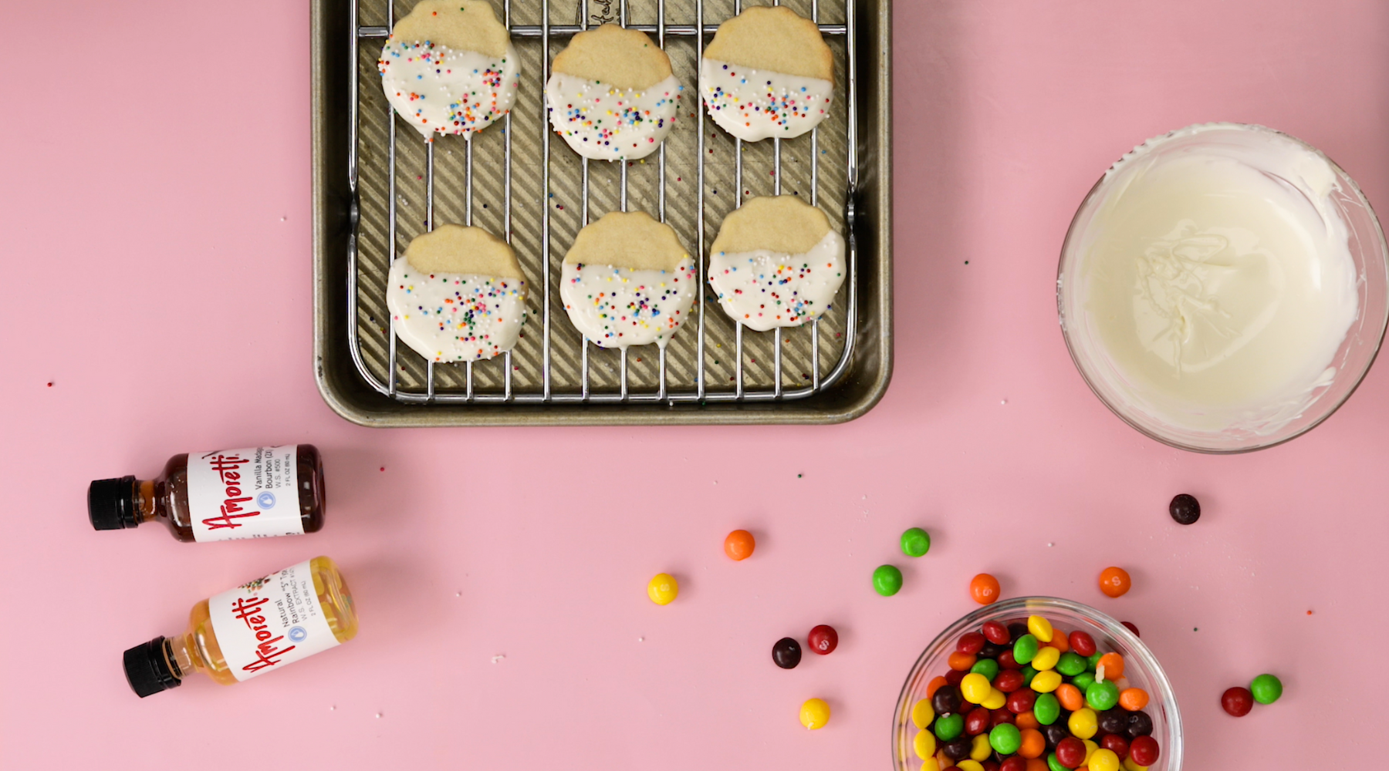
**Tell me if the melted white chocolate in bowl would slide into a 200mm opening without touching the sides. Answer yes or no.**
Yes

**What would you say the width of the white bottle label at (x=270, y=621) is? Give it in millimeters.**
Around 44mm

**How broad is the white chocolate dipped cookie at (x=613, y=95)? Give it in millimeters.**
Around 55mm

